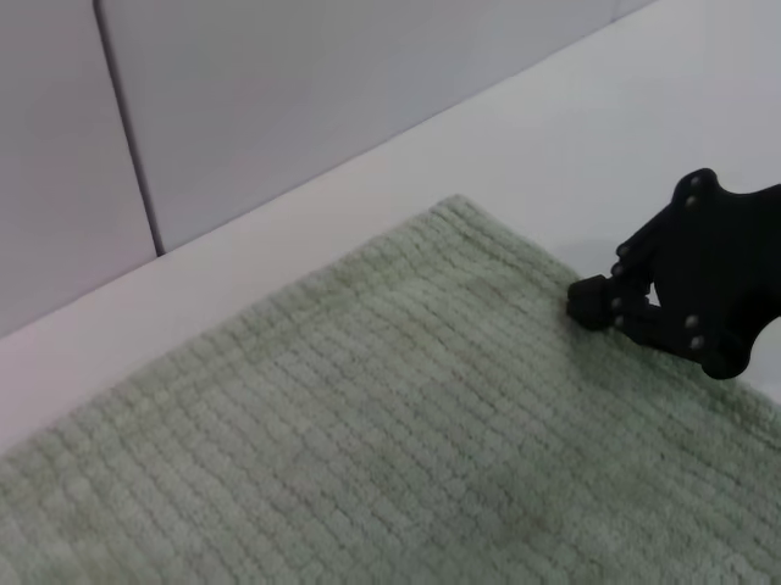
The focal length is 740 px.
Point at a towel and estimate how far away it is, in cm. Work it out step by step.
Pixel: (405, 419)
Opposite edges: (109, 390), (752, 390)
Apparent size = 752 - 109 = 643 px
Physical size ~ 27.0 cm
Depth = focal length * physical size / apparent size = 740 * 27.0 / 643 = 31.1 cm
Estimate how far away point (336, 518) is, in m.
0.278
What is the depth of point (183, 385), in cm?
31.5
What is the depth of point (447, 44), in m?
0.439
